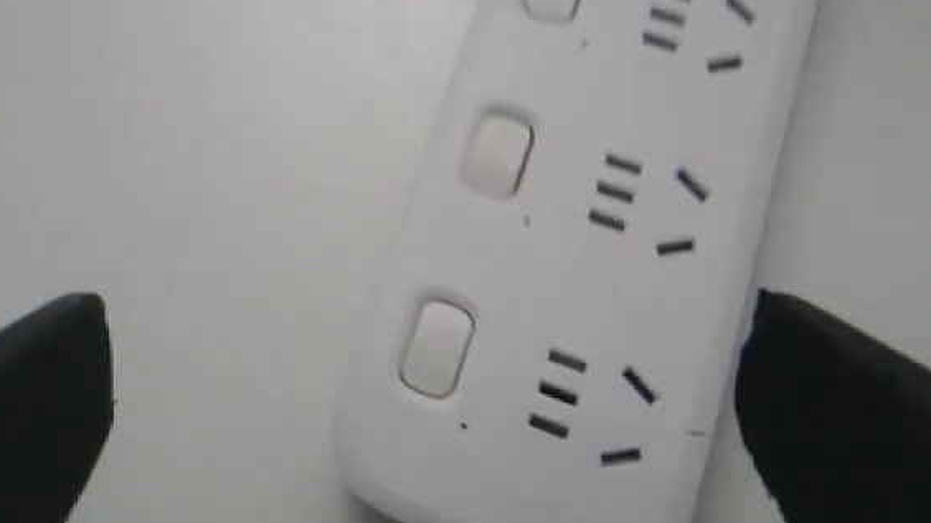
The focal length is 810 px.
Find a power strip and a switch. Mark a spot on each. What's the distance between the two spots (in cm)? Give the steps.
Power strip: pixel (532, 401), depth: about 16.4 cm
Switch: pixel (439, 337), depth: about 16.9 cm
Difference across the image: about 2.2 cm
Depth difference = 16.9 - 16.4 = 0.5 cm
Total distance = sqrt(difference across the image^2 + depth difference^2) = sqrt(2.2^2 + 0.5^2) = 2.3 cm
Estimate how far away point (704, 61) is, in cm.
18.5
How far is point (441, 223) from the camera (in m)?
0.177
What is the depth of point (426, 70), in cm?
22.1
